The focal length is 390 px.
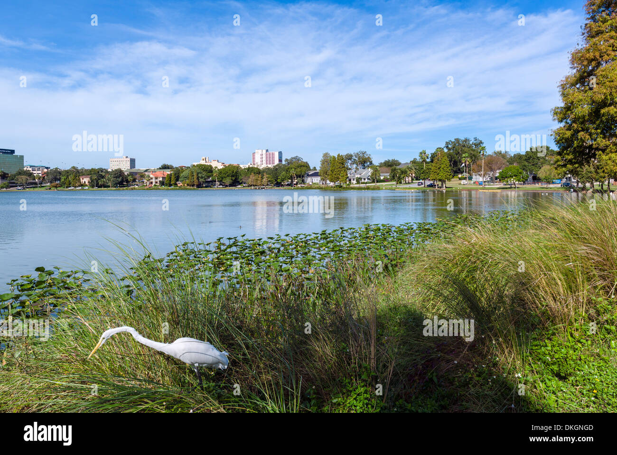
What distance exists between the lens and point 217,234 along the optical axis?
17016mm

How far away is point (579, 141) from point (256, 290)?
2076 cm

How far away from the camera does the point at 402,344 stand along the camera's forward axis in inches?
150

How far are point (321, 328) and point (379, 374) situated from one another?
0.66m

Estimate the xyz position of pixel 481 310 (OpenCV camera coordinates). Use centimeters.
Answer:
(180, 86, 409)

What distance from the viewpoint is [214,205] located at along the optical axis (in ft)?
134

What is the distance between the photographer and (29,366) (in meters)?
3.38

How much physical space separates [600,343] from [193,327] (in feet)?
12.6

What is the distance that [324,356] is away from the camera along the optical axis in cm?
345

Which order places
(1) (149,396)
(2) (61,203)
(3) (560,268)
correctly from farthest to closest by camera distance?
(2) (61,203) → (3) (560,268) → (1) (149,396)

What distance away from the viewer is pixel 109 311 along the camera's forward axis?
3867 millimetres

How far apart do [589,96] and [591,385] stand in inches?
746

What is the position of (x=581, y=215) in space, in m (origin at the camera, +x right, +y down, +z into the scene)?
(3.85, -0.16, 5.55)

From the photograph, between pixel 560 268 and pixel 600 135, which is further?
pixel 600 135

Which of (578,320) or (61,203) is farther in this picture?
(61,203)

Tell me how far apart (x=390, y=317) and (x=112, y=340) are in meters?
2.77

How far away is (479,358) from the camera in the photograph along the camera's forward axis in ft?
12.3

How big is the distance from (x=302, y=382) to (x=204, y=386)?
0.82m

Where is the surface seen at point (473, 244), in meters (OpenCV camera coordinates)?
(2.34, 0.24, 5.59)

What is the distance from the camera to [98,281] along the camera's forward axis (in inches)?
163

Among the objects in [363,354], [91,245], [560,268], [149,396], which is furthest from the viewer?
[91,245]

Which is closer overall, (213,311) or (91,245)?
(213,311)

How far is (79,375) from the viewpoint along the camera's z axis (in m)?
2.80
